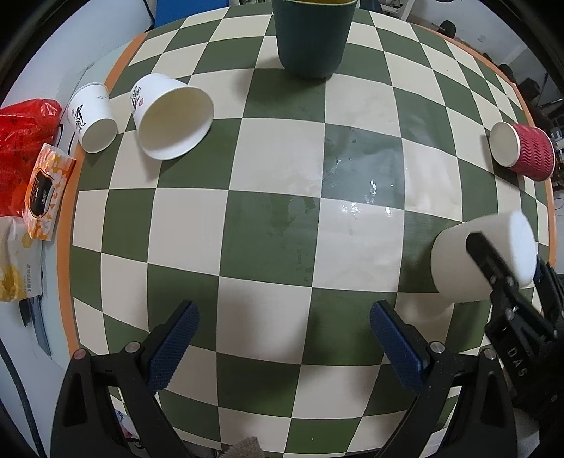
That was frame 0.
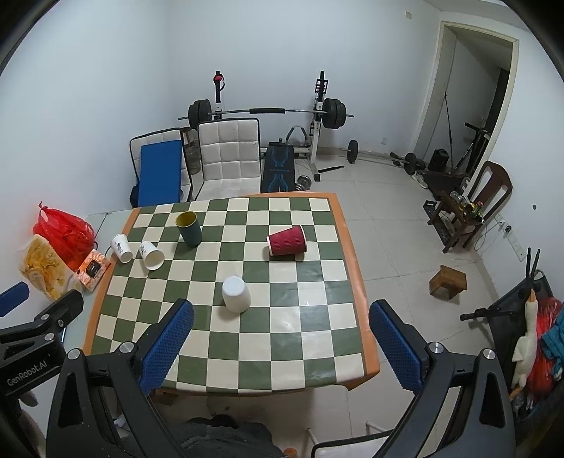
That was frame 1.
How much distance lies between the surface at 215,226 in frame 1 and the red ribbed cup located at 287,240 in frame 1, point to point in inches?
~11.3 inches
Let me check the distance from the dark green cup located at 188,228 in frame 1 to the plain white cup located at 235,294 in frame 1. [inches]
About 10.7 inches, straight-line.
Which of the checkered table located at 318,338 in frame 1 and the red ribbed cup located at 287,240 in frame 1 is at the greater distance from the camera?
I'd go with the red ribbed cup.
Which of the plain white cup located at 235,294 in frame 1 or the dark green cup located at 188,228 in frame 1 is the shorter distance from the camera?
The plain white cup, it seems.
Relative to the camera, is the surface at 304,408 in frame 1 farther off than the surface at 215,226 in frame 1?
yep
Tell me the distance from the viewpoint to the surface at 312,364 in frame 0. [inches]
Close to 6.9 inches.
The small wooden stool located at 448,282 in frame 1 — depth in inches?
Looks like 48.3 inches.
